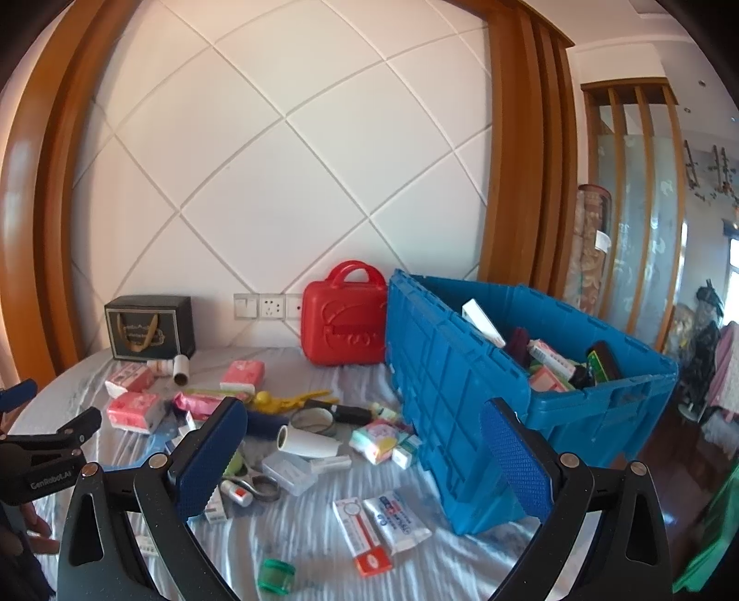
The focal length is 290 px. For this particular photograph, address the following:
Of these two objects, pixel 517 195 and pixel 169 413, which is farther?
pixel 517 195

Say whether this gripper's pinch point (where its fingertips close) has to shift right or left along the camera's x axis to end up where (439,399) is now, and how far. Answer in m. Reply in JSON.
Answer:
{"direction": "right", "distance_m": 0.098}

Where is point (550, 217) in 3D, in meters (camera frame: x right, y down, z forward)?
(0.742, -0.391, 0.906)

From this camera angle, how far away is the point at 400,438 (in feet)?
1.649

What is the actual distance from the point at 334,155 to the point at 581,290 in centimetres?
127.4

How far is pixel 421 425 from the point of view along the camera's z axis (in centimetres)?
40.8

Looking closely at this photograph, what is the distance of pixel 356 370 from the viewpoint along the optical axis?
0.825 meters

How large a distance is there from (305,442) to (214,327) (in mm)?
568

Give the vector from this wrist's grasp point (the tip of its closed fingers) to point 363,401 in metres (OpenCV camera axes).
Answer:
(-0.001, 0.171, 0.543)

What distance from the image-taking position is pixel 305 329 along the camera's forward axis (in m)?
0.791

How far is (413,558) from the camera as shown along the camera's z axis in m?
0.291

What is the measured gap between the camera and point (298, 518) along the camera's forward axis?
34.8 centimetres

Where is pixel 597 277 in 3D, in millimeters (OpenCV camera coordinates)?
(1176, -196, 1065)

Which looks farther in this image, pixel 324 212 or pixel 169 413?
pixel 324 212

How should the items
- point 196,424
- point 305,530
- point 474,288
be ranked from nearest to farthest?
point 305,530, point 196,424, point 474,288

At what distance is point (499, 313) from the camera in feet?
2.577

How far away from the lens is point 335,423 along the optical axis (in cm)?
54.6

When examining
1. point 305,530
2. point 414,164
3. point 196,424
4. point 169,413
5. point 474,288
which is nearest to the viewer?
point 305,530

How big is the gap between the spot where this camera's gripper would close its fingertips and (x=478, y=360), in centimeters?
19.2

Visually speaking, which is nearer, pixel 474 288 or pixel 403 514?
pixel 403 514

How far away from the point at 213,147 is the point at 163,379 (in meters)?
0.678

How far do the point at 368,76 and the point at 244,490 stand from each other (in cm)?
114.3

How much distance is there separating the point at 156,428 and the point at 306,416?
330mm

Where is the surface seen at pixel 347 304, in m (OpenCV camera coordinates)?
(-0.043, -0.031, 0.763)

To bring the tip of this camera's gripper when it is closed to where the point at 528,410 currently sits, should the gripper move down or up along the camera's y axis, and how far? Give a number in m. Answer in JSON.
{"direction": "down", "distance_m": 0.042}

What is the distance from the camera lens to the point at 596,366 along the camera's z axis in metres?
0.386

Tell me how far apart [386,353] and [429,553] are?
19.16 inches
